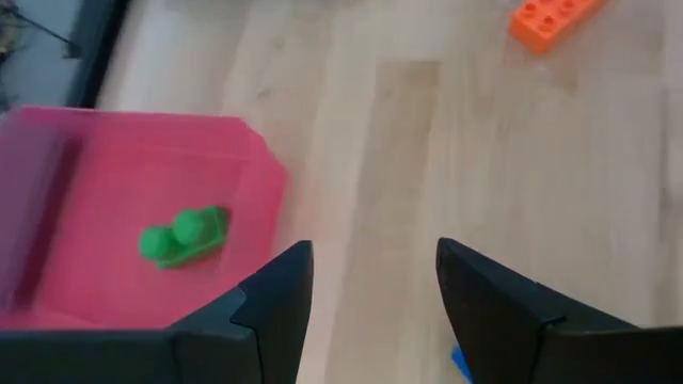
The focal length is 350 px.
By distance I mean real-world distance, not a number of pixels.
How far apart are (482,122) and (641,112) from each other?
0.10m

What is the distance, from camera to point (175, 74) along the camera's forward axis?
34.4 cm

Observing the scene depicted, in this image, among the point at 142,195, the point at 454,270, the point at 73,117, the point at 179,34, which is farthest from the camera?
the point at 179,34

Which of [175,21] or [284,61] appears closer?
[284,61]

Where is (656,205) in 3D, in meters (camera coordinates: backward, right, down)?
(-0.206, 0.188, 0.006)

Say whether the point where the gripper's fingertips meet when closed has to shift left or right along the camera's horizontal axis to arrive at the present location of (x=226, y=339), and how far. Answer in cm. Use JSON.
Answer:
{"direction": "left", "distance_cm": 2.6}

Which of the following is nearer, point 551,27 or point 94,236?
point 551,27

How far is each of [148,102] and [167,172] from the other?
0.08 m

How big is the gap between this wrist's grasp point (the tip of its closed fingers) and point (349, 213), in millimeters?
152

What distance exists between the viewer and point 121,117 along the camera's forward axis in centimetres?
26.4

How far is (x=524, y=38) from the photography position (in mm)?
242

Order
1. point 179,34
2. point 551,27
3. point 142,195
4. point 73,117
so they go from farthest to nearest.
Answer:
point 179,34, point 142,195, point 73,117, point 551,27

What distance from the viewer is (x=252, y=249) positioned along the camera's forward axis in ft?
0.79

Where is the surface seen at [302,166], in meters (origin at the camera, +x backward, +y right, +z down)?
(-0.281, -0.034, -0.023)

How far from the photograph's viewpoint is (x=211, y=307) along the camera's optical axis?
6.5 cm

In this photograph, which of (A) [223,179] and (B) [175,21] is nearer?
(A) [223,179]

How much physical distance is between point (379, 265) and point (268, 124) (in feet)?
0.50

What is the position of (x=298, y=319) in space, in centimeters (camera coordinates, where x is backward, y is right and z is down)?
(-8.3, -1.1, 3.0)

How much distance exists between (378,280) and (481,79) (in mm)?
164

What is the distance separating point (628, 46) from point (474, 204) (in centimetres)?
14.6

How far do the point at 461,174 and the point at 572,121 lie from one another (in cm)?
7.9

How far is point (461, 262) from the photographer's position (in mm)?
85

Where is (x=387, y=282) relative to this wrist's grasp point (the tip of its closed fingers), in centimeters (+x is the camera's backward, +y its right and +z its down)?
(-13.3, 2.0, 4.2)

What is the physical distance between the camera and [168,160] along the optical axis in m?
0.32

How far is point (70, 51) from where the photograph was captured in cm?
36.7

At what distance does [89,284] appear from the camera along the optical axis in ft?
1.05

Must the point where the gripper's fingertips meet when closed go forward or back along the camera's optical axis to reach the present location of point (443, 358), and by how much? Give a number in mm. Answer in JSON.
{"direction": "forward", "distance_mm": 113}
